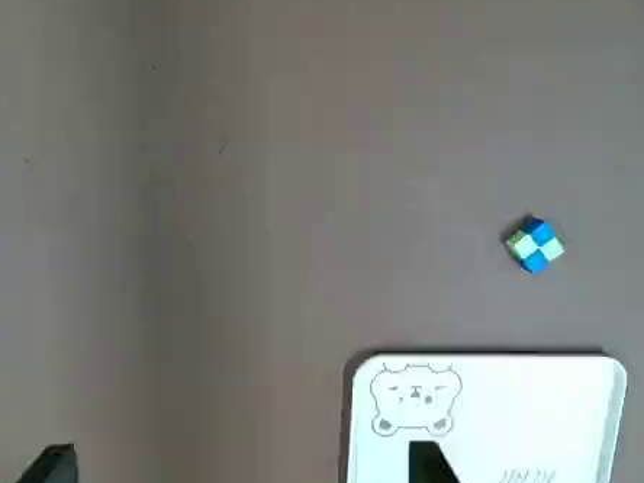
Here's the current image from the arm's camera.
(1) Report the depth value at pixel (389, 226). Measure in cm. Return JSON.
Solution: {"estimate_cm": 58.3}
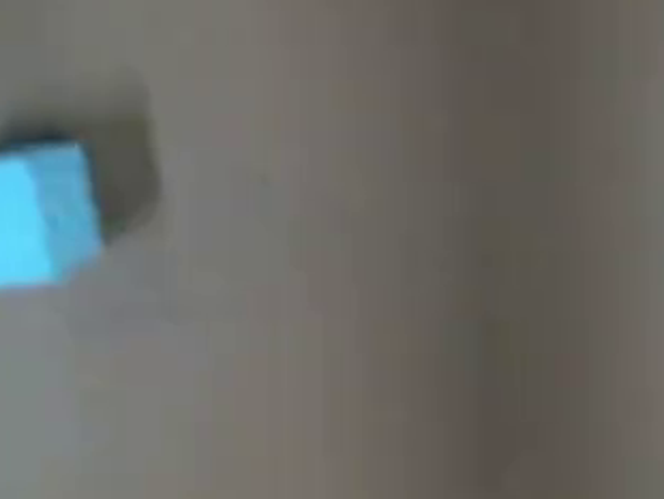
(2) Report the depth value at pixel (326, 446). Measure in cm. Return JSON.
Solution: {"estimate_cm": 47.3}
